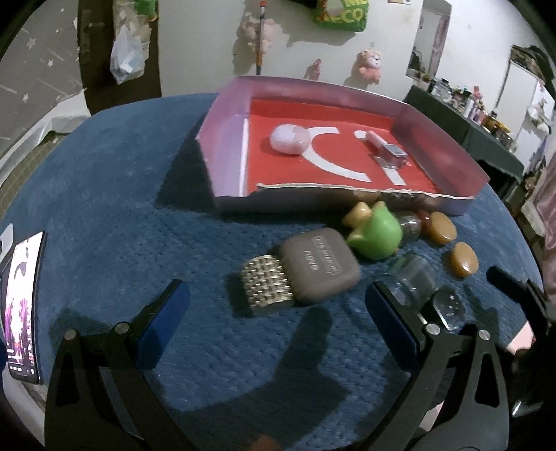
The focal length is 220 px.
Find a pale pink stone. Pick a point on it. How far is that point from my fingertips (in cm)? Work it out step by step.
Where the fingertips would meet: pixel (275, 277), depth ≈ 13.1 cm
Pale pink stone: pixel (289, 138), depth ≈ 22.7 cm
Forward = object depth - fingertip depth = 22.7 - 13.1 = 9.6 cm
Right of the fingertips ≈ 1.6 cm
Down from the fingertips ≈ -12.8 cm
Distance = sqrt(forward^2 + right^2 + down^2) = sqrt(9.6^2 + 1.6^2 + (-12.8)^2) = 16.1 cm
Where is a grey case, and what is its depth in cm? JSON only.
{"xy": [320, 265], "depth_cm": 13.1}
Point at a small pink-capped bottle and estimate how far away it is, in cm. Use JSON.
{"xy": [388, 150], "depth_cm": 24.7}
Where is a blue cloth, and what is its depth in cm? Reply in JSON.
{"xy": [122, 194], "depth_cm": 17.7}
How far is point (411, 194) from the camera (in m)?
0.16
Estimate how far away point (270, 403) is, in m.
0.09
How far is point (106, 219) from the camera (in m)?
0.15
